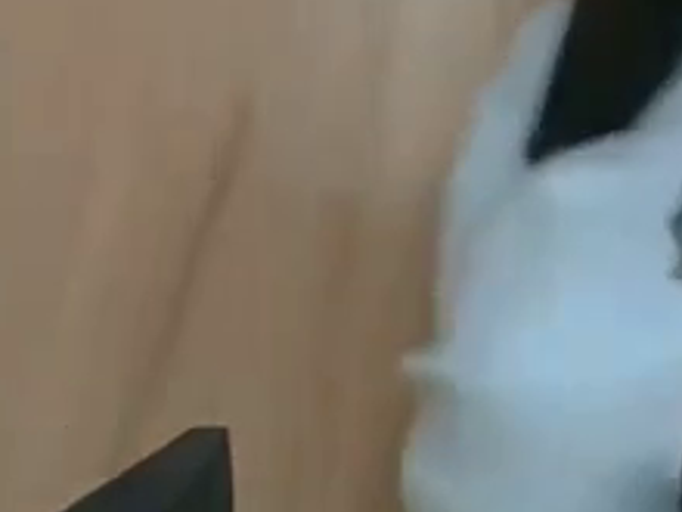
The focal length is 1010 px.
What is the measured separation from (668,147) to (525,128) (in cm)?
2.3

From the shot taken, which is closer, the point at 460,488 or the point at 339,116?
the point at 460,488

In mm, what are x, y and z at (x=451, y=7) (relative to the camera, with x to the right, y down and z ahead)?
(24, -53, 217)

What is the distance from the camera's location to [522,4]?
0.23m

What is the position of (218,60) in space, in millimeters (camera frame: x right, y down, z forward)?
(-22, -35, 184)

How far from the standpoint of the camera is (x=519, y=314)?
0.13 meters

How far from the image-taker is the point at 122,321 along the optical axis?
5.72 inches

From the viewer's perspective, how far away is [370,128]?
0.19 meters

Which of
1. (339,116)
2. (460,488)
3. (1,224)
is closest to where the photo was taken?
(460,488)

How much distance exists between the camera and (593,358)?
0.13 m

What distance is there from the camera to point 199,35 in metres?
0.19

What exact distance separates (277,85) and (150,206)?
3.9 centimetres

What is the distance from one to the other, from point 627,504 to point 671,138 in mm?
61

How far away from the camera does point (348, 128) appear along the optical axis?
184 mm

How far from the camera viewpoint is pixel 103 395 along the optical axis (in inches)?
5.41

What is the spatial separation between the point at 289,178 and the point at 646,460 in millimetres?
80

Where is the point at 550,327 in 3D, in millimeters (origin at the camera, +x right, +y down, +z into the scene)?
(27, 9, 127)

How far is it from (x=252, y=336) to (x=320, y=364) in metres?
0.01

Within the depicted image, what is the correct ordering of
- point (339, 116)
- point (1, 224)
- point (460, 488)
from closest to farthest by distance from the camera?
point (460, 488) → point (1, 224) → point (339, 116)

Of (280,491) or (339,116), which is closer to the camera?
(280,491)

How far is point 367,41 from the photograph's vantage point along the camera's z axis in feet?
0.66

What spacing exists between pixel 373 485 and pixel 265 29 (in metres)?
0.09

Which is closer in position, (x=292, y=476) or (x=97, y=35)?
(x=292, y=476)
